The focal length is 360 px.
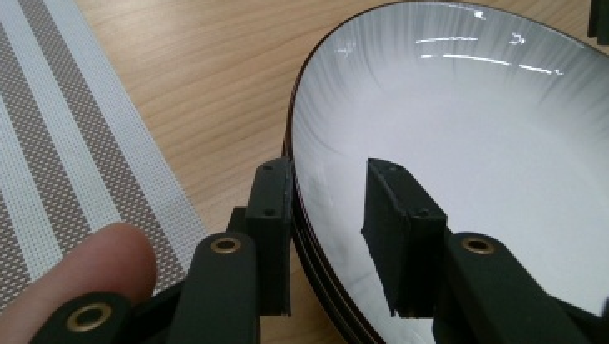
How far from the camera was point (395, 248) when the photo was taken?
3.07 inches

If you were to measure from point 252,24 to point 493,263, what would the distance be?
0.20 meters

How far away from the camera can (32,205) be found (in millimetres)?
133

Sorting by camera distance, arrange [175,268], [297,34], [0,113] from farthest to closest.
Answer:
[297,34] → [0,113] → [175,268]

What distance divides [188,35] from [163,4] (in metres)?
0.03

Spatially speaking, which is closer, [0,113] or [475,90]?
[0,113]

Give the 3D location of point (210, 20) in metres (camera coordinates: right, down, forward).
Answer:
(-0.055, -0.089, 0.209)

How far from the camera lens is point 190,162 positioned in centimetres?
15.7

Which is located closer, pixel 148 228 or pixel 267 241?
pixel 267 241

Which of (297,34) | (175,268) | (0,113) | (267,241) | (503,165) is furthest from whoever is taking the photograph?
(297,34)

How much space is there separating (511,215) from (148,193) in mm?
161

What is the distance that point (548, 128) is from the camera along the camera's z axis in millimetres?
182

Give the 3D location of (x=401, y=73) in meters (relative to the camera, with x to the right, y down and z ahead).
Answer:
(0.046, -0.046, 0.170)

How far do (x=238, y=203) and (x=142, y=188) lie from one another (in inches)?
1.56

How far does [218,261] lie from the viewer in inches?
2.47

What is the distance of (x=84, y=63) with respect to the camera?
174 mm

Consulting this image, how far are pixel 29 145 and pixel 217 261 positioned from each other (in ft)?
0.43

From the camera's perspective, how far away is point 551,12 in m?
0.30

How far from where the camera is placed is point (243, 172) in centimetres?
15.9

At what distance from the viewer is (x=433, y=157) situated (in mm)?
171

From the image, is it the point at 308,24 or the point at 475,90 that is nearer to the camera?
the point at 475,90

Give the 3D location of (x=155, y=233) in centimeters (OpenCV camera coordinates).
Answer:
(-5.7, 2.4, 13.7)

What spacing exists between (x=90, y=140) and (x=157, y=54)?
2.42 inches
